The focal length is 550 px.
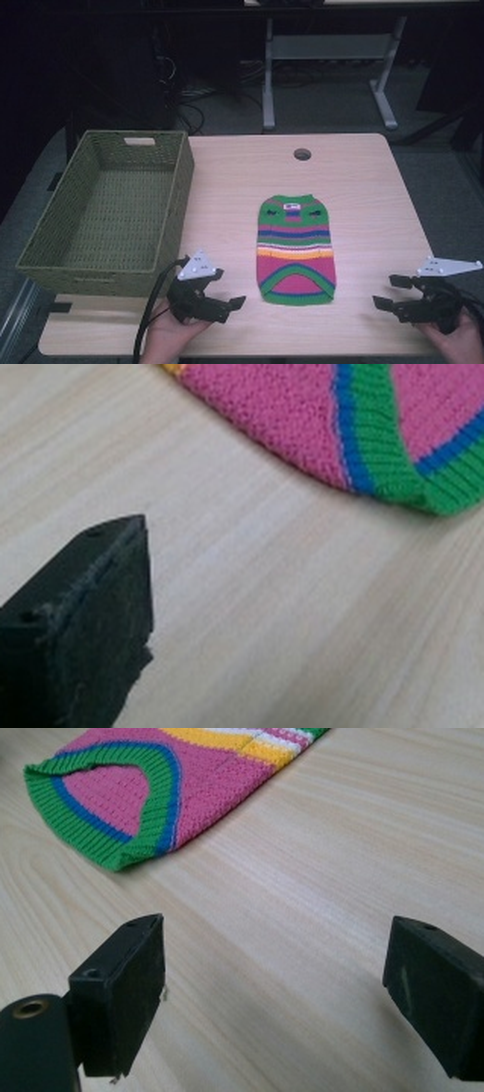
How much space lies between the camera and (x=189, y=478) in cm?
17.0

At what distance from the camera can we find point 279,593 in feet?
0.503

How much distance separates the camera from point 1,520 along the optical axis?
15.8 cm

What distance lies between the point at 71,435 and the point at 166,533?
46 mm

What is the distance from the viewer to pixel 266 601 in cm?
15.2

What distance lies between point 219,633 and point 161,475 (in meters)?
0.054

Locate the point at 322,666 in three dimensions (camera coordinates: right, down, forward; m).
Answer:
(0.021, 0.032, 0.144)

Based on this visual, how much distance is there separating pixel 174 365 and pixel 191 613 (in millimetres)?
89

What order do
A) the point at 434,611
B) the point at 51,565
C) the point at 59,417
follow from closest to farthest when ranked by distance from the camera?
1. the point at 51,565
2. the point at 434,611
3. the point at 59,417

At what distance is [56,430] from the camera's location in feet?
0.573

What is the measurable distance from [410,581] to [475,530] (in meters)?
0.032

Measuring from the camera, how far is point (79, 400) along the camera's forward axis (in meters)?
0.182

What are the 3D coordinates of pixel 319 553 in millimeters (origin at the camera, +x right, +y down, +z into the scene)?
(23, 2, 161)

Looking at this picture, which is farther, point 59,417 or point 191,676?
point 59,417

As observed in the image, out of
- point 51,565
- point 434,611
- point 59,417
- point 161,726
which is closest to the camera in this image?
point 51,565

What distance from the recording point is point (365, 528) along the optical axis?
6.57 inches

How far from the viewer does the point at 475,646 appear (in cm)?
15.0

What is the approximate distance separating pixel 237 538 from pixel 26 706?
3.80 inches

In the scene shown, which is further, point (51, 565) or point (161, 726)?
point (161, 726)

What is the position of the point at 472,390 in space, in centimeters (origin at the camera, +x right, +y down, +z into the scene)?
(8.9, -6.0, 19.8)

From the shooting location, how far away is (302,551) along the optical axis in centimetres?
16.1

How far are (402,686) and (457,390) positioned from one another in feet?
0.385

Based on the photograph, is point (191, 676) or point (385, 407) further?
point (385, 407)
